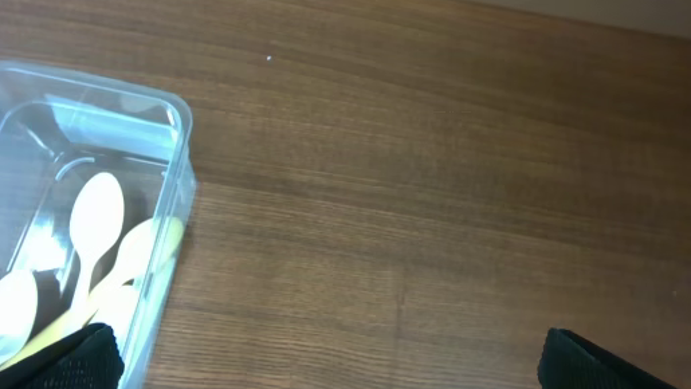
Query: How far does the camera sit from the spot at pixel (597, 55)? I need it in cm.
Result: About 46.8 centimetres.
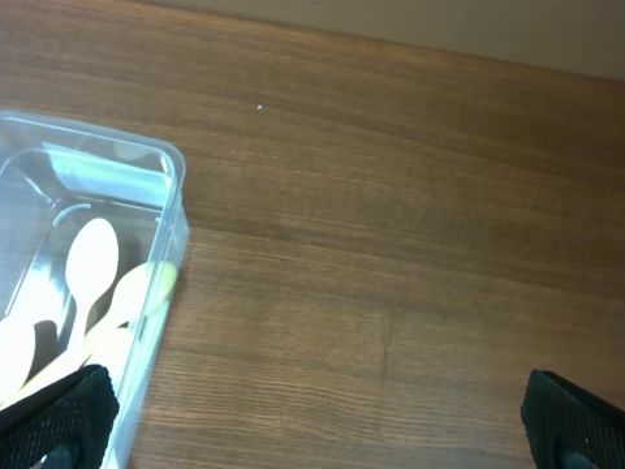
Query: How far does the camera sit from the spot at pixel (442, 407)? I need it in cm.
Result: About 33.0 centimetres.
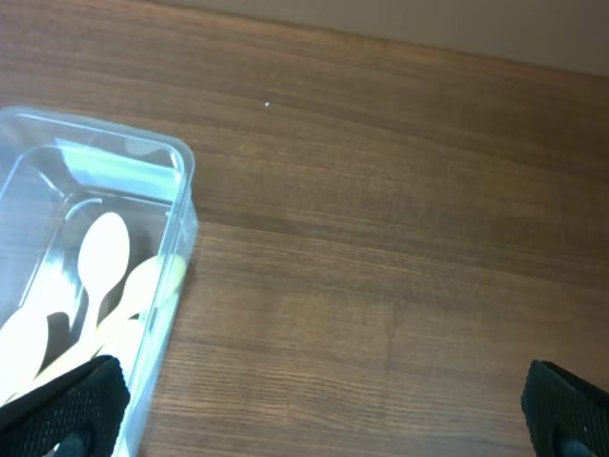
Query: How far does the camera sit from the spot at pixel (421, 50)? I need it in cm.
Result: About 44.8 centimetres.
